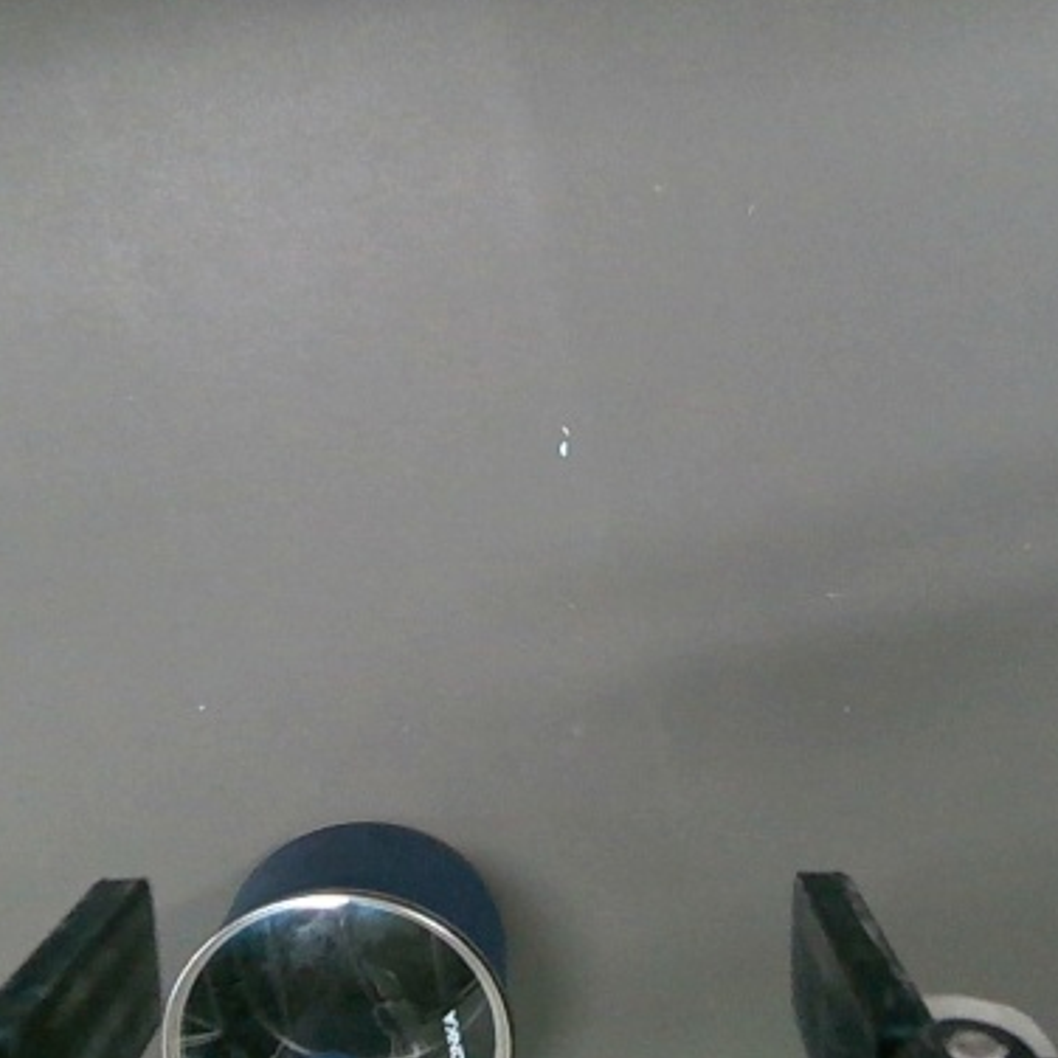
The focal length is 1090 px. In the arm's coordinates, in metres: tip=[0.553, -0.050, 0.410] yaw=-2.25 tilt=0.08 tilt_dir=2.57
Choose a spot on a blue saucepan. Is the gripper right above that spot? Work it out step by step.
Blue saucepan: pixel (375, 873)
Spot straight below the gripper: (520, 524)
Gap right in the picture ≈ -0.077 m
Gap up in the picture ≈ -0.174 m
Picture right, in the arm's axes = (cos(yaw), sin(yaw)) = (cos(-2.25), sin(-2.25)) = (-0.628, -0.778)
Picture up, in the arm's axes = (-sin(yaw), cos(yaw)) = (0.778, -0.628)
Move = gap right × picture right + gap up × picture up = -0.077 × (-0.628, -0.778) + (-0.174) × (0.778, -0.628) = (-0.087, 0.169) m
New position = tip + move = (0.553, -0.050) + (-0.087, 0.169) = (0.466, 0.119) m
Length of the move = √((-0.087)² + 0.169²) = 0.190 m
Lined up (within 0.02 m)? 0.190 ≥ 0.02, so no
